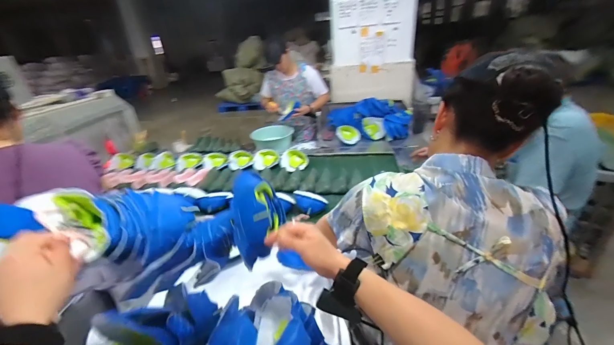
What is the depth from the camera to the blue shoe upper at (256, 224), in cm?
54.9
